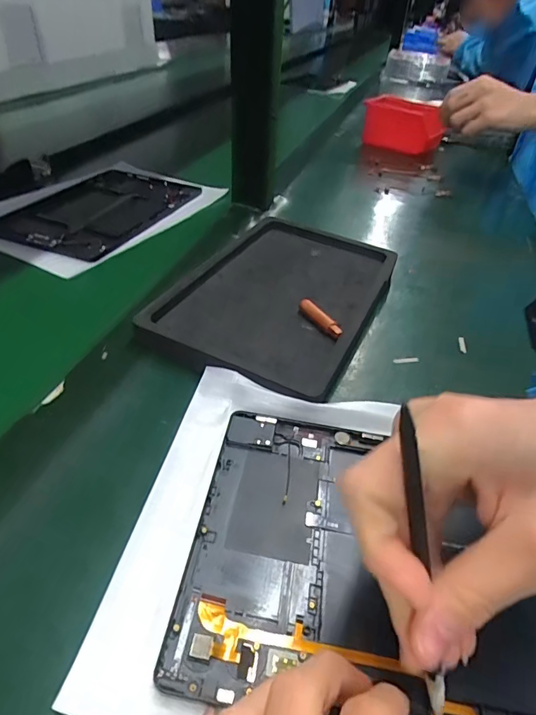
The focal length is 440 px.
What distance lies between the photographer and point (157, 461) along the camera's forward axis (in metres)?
0.27

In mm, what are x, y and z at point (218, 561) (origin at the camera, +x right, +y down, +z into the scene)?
(-25, 105, 224)

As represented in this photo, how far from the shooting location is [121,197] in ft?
1.90

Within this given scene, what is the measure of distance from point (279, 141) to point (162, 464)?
1.13 m

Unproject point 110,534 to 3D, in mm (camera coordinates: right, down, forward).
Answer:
(-82, 93, 229)

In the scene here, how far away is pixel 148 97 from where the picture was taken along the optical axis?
131.2 cm

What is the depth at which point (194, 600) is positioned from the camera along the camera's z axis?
0.682ft

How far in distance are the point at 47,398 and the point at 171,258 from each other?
0.24 m

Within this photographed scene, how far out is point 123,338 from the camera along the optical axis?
0.34 m

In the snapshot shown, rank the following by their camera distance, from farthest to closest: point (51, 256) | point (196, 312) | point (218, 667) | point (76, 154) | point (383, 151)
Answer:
point (76, 154)
point (383, 151)
point (51, 256)
point (196, 312)
point (218, 667)

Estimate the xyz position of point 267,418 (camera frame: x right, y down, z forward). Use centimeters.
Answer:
(0.0, 4.1, 29.3)

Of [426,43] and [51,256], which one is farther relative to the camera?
[426,43]

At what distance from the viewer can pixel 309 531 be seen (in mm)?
238

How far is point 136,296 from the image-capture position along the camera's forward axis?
0.49 metres

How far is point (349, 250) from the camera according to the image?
474mm

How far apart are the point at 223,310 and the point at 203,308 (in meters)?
0.02

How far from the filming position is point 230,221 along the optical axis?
0.52 m

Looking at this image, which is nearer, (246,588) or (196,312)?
(246,588)

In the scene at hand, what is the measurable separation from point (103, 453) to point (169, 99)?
136.2 cm

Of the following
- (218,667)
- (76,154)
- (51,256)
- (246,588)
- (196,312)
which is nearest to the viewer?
(218,667)

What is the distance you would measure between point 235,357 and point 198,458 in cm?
7.8

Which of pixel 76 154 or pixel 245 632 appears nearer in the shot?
pixel 245 632

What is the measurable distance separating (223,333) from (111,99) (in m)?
1.38
